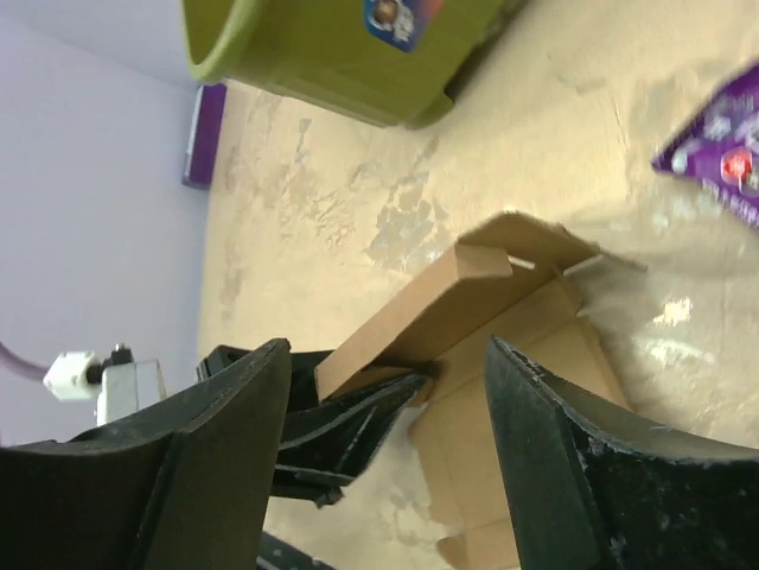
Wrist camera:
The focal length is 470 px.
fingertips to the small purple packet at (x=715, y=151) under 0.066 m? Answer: no
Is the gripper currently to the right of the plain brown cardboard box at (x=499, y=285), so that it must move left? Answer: no
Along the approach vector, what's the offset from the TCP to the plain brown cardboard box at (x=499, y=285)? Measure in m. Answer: 0.060
